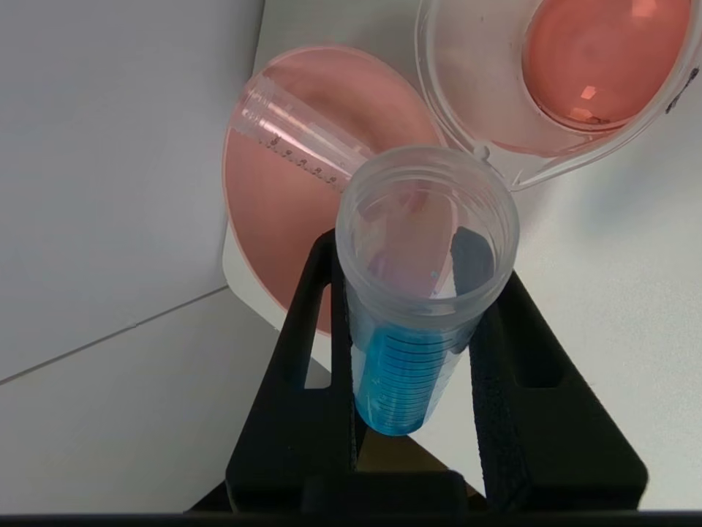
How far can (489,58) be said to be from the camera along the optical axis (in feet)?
0.723

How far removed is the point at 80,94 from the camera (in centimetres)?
25.4

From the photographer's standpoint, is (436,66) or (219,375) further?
(219,375)

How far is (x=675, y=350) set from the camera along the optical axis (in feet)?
0.778

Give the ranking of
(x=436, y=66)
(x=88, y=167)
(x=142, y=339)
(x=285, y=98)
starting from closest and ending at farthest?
(x=436, y=66) < (x=285, y=98) < (x=88, y=167) < (x=142, y=339)

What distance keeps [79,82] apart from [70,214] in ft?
0.260

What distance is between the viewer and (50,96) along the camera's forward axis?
0.243 m

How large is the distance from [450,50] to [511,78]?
0.232 ft

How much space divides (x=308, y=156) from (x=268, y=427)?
18.8 centimetres

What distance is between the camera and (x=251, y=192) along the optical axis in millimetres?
290

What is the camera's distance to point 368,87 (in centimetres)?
24.7

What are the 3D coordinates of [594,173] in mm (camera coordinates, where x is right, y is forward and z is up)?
(124, 235, 46)

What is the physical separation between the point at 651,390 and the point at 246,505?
25.7 cm

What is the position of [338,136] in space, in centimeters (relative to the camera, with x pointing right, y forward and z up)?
(-0.6, 24.8, 6.7)

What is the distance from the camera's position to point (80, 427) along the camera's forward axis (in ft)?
1.293

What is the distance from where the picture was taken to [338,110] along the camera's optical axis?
273 mm

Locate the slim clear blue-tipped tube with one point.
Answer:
(407,373)

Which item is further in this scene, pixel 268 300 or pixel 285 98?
pixel 268 300
